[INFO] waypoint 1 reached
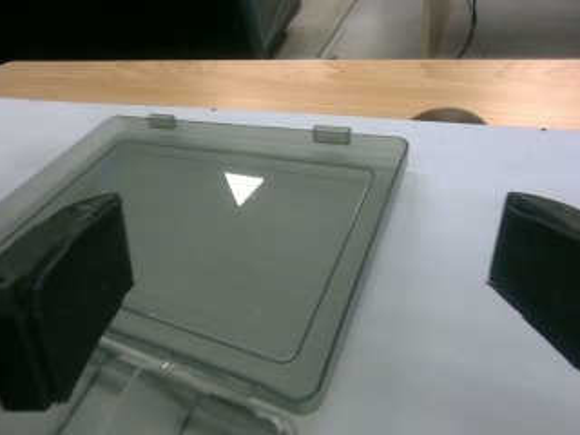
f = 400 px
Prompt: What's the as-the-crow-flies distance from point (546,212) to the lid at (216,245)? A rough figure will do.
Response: My estimate is 149 mm.

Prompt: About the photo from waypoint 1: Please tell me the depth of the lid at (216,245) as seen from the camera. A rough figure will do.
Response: About 198 mm.

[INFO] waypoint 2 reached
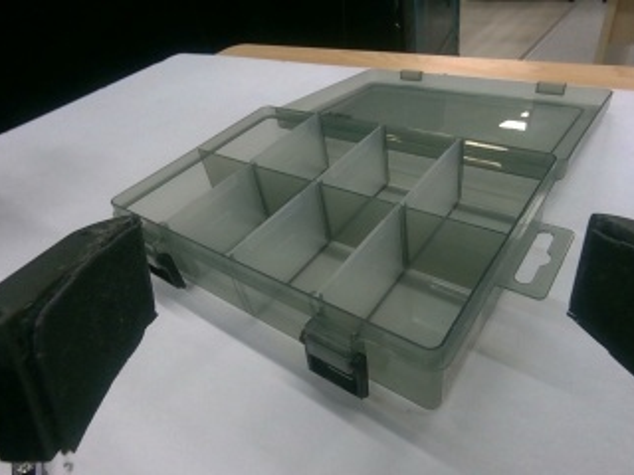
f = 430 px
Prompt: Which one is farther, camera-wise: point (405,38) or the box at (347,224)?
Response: I'd go with point (405,38).

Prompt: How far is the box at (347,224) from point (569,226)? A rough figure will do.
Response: About 117 mm apart.

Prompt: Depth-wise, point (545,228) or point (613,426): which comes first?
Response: Point (613,426), it seems.

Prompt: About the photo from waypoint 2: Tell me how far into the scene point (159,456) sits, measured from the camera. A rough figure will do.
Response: Close to 167 mm.

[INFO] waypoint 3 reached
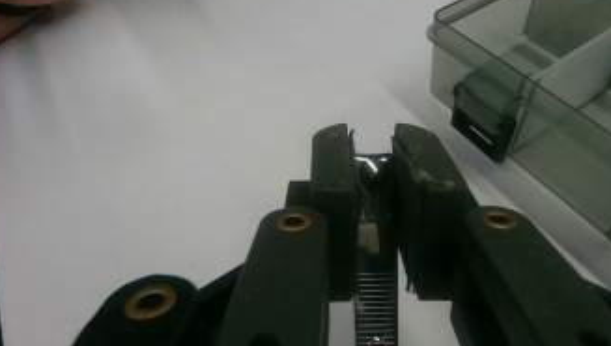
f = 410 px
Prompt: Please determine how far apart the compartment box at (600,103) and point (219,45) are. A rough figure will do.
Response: Roughly 197 mm in a straight line.

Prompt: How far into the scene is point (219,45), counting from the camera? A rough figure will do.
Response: Approximately 239 mm.

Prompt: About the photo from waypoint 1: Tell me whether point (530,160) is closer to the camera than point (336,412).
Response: No

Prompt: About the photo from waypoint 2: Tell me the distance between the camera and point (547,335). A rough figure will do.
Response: Point (547,335) sits about 175 mm away.

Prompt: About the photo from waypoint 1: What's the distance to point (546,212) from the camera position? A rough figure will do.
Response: About 79 mm from the camera.

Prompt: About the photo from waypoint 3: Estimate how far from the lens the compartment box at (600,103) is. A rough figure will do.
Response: Around 165 mm.

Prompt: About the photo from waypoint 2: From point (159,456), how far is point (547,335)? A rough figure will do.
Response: About 163 mm apart.

